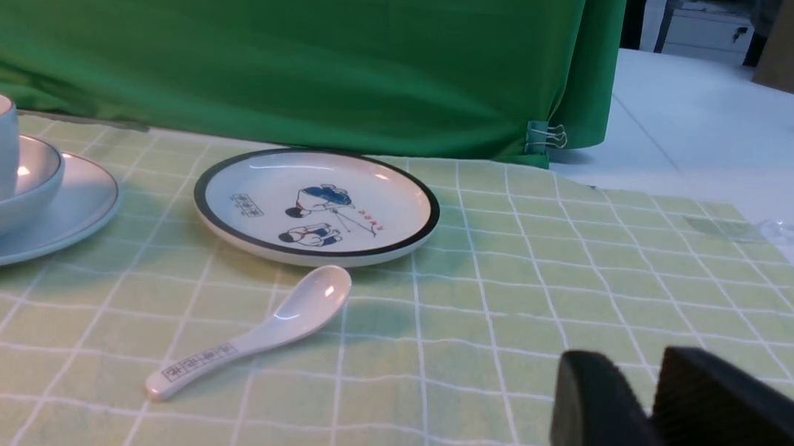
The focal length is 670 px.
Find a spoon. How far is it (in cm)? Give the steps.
Pixel: (315, 301)
Endpoints: (158, 401), (350, 278)
Size in the image = sqrt((350 - 158)**2 + (401 - 278)**2) = 228 px
True size ~ 13.4 cm
Distance from the camera = focal length * true size / size in the image = 670 * 13.4 / 228 = 39.4 cm
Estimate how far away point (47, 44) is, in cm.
62.6
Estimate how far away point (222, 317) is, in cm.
40.6
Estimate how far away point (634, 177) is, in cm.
65.6
